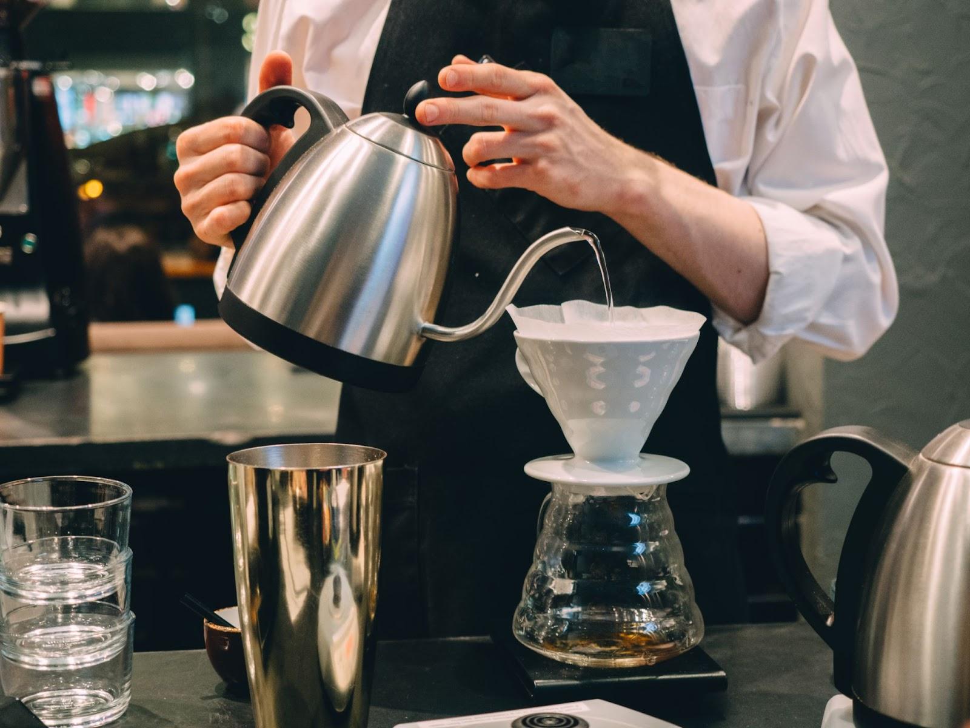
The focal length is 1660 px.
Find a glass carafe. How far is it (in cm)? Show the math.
Pixel: (607, 580)
Opposite edges: (598, 486), (619, 665)
Apparent size = sqrt((619 - 598)^2 + (665 - 486)^2) = 180 px
True size: about 11.7 cm
Distance = focal length * true size / apparent size = 1660 * 11.7 / 180 = 107.9 cm
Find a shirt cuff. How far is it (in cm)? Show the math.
Pixel: (787, 279)
Opposite edges: (756, 363), (810, 216)
Apparent size = sqrt((810 - 756)^2 + (363 - 216)^2) = 157 px
True size: about 11.8 cm
Distance = focal length * true size / apparent size = 1660 * 11.8 / 157 = 124.8 cm
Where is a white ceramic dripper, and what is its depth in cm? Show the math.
Pixel: (604, 369)
Opposite edges: (515, 355), (676, 381)
Apparent size = sqrt((676 - 515)^2 + (381 - 355)^2) = 163 px
True size: about 10.2 cm
Distance = focal length * true size / apparent size = 1660 * 10.2 / 163 = 103.9 cm
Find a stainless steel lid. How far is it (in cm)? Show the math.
Pixel: (402, 139)
Opposite edges: (355, 119), (454, 165)
Apparent size = sqrt((454 - 355)^2 + (165 - 119)^2) = 109 px
True size: about 6.8 cm
Distance = focal length * true size / apparent size = 1660 * 6.8 / 109 = 103.6 cm
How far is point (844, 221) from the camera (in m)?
1.298
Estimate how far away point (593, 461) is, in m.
1.060
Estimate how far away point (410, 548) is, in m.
1.329
